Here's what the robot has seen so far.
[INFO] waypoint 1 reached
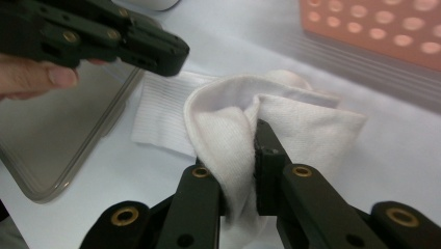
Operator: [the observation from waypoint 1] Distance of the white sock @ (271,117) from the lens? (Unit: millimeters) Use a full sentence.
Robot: Relative to the camera, the white sock @ (271,117) sits at a depth of 105 mm.
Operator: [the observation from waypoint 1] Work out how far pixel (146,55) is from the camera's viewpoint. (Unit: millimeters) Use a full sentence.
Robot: The camera sees pixel (146,55) at a depth of 146 mm.
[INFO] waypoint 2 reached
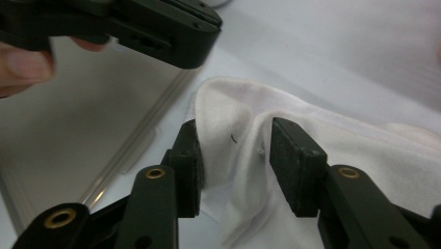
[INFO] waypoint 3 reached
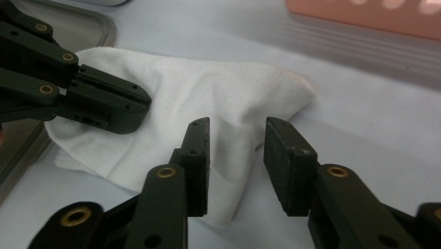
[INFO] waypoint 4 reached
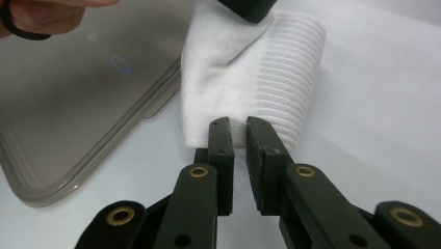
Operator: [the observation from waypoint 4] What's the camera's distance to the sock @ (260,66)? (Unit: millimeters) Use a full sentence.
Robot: The depth of the sock @ (260,66) is 102 mm.
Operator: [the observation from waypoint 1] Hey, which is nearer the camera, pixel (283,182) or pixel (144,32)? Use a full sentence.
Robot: Depth-wise, of pixel (283,182) and pixel (144,32), the nearer is pixel (283,182).
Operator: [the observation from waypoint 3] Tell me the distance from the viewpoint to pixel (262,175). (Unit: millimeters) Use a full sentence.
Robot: The estimated depth of pixel (262,175) from the camera is 109 mm.
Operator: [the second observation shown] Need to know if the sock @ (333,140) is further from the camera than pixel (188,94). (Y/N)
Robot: N
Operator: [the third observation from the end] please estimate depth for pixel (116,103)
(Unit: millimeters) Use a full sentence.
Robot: Pixel (116,103) lies at roughly 202 mm from the camera.
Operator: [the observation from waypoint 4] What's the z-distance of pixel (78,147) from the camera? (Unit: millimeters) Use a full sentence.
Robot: Pixel (78,147) is at a depth of 163 mm.
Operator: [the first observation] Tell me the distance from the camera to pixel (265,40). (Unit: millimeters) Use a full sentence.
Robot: The depth at pixel (265,40) is 205 mm.
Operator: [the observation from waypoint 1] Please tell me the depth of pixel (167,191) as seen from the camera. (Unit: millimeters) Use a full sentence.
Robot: The depth at pixel (167,191) is 190 mm.
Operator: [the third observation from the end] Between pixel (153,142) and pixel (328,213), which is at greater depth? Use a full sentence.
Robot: Of pixel (153,142) and pixel (328,213), the camera is farther from pixel (153,142).
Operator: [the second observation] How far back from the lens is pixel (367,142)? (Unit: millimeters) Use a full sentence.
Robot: The z-distance from the camera to pixel (367,142) is 102 mm.
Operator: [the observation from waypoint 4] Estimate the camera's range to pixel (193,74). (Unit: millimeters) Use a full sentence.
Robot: The range from the camera to pixel (193,74) is 103 mm.
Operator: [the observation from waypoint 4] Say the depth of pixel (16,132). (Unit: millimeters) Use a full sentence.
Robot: Looking through the camera, pixel (16,132) is about 189 mm away.
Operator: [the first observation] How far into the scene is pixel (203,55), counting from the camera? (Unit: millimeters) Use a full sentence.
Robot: The camera sees pixel (203,55) at a depth of 224 mm.
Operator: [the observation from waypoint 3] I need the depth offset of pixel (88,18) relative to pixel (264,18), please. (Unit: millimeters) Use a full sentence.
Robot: Pixel (88,18) sits deeper in the scene than pixel (264,18), by 64 mm.
